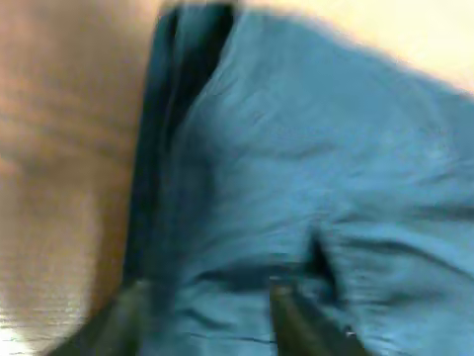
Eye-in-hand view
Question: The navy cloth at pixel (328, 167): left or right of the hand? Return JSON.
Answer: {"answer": "right"}

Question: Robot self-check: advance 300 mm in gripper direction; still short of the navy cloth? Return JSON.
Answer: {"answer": false}

